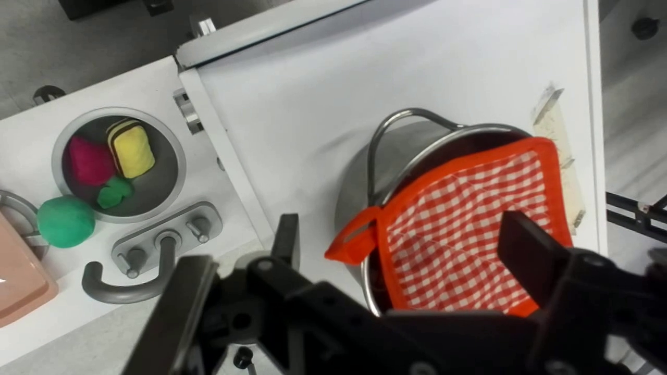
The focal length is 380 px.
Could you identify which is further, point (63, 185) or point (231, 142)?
point (63, 185)

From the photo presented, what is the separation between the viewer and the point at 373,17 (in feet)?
0.654

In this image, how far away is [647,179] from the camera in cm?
167.0

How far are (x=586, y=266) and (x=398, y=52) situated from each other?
145 millimetres

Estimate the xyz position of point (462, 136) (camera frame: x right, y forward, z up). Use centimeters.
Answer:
(6.3, 18.5, 2.5)

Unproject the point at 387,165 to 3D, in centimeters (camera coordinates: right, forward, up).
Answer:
(2.7, 18.9, 1.1)

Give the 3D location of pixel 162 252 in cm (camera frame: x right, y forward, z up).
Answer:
(-23.4, 52.6, -9.0)

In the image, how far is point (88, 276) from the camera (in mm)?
442

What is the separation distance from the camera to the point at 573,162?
0.279m

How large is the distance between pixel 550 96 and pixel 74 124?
54.2 centimetres

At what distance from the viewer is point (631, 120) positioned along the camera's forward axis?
1512mm

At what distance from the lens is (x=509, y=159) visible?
0.608ft

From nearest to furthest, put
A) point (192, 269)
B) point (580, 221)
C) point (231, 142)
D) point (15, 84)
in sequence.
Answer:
point (192, 269)
point (231, 142)
point (580, 221)
point (15, 84)

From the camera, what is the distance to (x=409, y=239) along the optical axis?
18.5 cm

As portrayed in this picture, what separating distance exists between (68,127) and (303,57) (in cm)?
44.9

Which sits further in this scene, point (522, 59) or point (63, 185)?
point (63, 185)

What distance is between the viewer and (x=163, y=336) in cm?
8.3

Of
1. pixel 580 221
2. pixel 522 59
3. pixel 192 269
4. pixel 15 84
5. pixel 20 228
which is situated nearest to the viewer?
pixel 192 269

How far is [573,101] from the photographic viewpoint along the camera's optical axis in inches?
10.33

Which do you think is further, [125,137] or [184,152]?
[184,152]

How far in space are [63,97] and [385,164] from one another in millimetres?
485

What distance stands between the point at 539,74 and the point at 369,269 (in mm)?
174

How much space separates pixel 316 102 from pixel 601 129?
0.710ft
